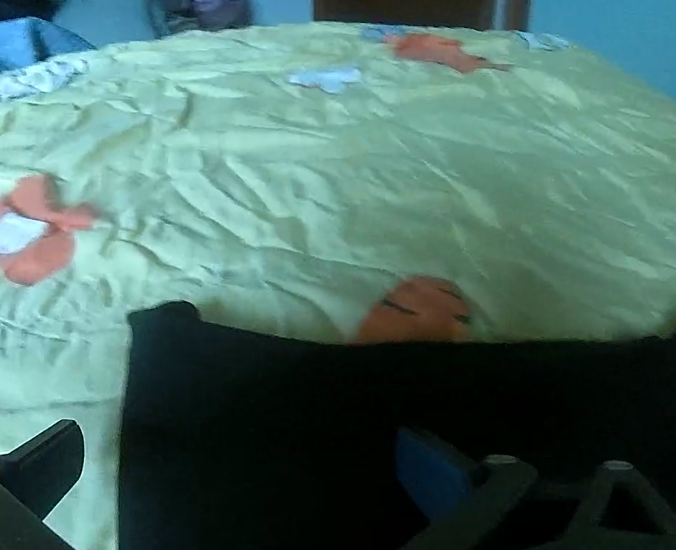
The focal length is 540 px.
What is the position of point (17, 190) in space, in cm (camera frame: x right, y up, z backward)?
(-18.6, 5.3, -27.3)

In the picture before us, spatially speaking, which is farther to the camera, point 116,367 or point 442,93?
point 442,93

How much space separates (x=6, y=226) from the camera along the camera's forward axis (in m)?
0.245

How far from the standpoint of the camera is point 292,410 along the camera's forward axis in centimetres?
14.0

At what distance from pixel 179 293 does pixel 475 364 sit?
120mm

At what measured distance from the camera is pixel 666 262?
247mm

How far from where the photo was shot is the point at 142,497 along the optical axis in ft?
0.385

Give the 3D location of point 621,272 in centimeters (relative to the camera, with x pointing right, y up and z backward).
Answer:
(14.1, 0.3, -23.8)

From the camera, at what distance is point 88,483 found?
0.142 meters

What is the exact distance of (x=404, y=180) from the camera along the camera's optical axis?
291mm

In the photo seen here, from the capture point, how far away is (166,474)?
0.122 metres

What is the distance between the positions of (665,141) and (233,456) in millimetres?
425

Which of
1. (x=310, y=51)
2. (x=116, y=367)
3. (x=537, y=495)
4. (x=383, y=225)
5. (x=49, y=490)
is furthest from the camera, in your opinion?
(x=310, y=51)

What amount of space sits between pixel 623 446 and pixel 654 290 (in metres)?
0.115

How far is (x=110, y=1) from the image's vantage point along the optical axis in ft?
4.972

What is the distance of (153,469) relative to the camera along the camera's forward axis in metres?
0.122

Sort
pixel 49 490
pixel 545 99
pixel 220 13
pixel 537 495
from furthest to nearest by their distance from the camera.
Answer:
pixel 220 13 > pixel 545 99 > pixel 49 490 > pixel 537 495

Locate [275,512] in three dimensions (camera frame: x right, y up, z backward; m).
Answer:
(-0.014, -0.058, -0.121)

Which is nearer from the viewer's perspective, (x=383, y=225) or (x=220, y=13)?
(x=383, y=225)

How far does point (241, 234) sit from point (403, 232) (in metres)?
0.076

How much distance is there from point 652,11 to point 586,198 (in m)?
0.898

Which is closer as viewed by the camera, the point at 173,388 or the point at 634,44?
the point at 173,388

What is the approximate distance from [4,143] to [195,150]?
15.7cm
